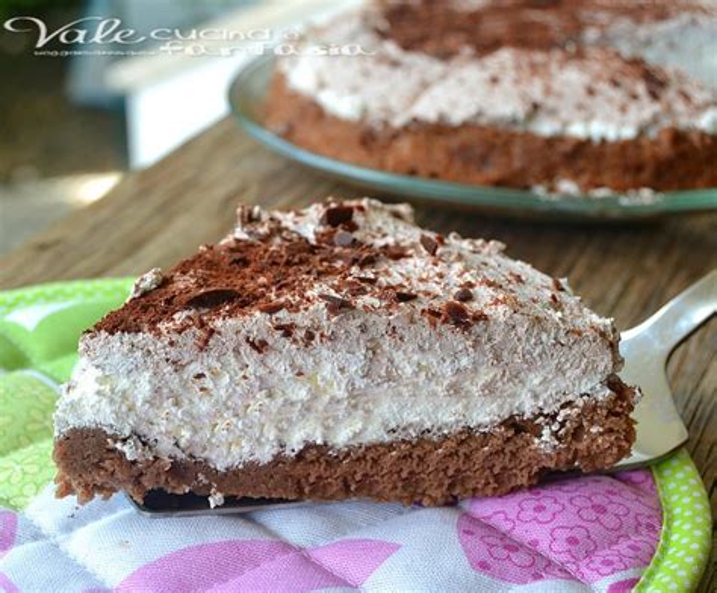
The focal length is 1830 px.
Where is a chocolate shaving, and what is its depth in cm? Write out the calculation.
Position in the image: (212, 298)
Edges: (186, 303), (238, 294)
Apparent span = √((238 - 186)² + (303 - 294)²) = 53 px
Physical span ≈ 1.1 cm
Distance = focal length × physical span / apparent span = 1830 × 1.1 / 53 = 38.0 cm
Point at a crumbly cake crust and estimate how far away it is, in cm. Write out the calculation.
Position in the image: (372, 462)
Edges: (59, 484), (631, 443)
Apparent span = √((631 - 59)² + (484 - 443)²) = 573 px
Physical span ≈ 11.9 cm
Distance = focal length × physical span / apparent span = 1830 × 11.9 / 573 = 38.0 cm
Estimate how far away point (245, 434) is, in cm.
37.7
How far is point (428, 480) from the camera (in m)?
0.379
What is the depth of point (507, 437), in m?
0.382
